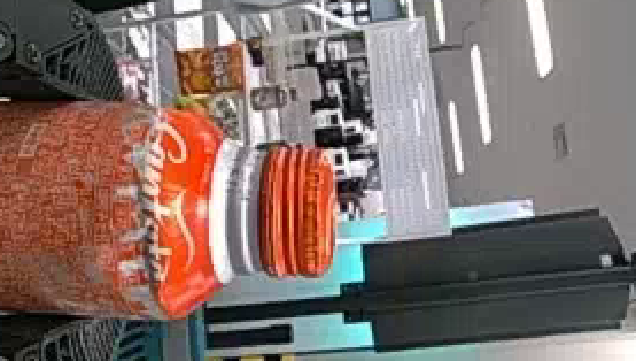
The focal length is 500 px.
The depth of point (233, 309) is 55.3 in.
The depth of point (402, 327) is 56.5 in.
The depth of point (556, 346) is 77.9 in.
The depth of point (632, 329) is 79.8 in.
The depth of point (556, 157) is 154.6 in.
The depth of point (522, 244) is 56.3 in.
